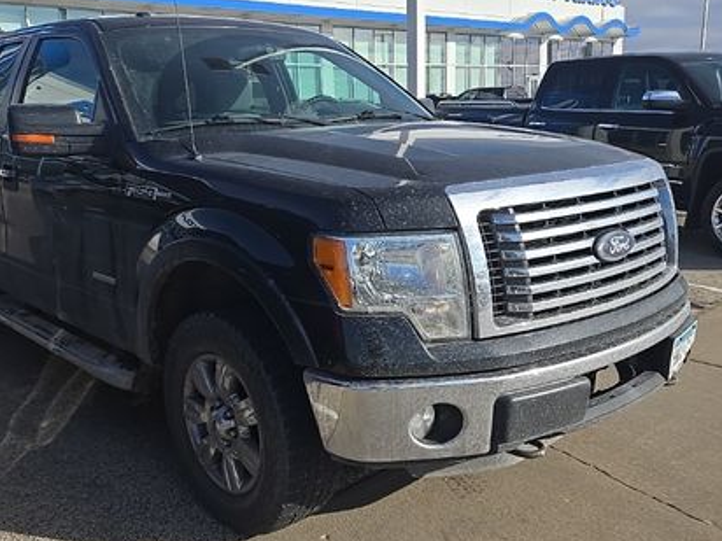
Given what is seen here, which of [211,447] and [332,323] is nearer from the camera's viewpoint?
[332,323]

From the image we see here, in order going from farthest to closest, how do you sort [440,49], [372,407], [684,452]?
[440,49] → [684,452] → [372,407]

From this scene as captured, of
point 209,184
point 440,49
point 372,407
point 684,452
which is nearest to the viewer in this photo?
point 372,407

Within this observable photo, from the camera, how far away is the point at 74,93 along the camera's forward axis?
3.60 metres

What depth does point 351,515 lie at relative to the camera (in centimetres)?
302

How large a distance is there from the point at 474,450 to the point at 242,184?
1186mm

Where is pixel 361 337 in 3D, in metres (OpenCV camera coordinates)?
(0.00, 0.20, 2.30)

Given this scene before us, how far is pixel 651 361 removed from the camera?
299cm

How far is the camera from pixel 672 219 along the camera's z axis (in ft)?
10.7

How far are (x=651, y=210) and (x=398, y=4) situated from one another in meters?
30.6

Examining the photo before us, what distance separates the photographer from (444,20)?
33.3m

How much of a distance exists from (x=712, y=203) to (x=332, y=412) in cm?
613

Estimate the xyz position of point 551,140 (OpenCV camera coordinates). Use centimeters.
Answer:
(78, -53, 321)

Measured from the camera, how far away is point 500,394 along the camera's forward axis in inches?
93.0

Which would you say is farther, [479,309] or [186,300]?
[186,300]

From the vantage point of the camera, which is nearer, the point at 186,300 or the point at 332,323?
the point at 332,323

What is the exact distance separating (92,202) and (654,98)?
19.2ft

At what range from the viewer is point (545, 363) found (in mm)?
2467

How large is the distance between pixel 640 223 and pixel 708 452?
1.31m

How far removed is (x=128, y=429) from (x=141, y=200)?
136 centimetres

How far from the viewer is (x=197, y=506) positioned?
121 inches

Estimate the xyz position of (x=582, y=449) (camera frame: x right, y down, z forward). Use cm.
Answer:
(103, 83, 362)

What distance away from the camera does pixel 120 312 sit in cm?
326
